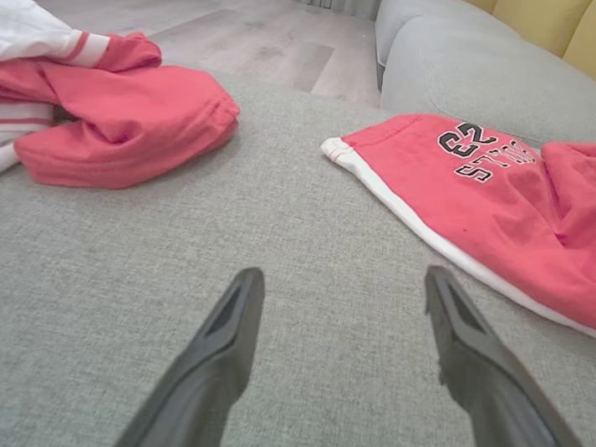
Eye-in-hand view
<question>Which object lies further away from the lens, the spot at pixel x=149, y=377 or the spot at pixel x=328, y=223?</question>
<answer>The spot at pixel x=328, y=223.</answer>
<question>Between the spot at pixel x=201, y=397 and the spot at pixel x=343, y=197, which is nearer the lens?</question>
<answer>The spot at pixel x=201, y=397.</answer>
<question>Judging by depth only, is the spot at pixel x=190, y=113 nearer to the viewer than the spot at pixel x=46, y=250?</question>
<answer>No.</answer>
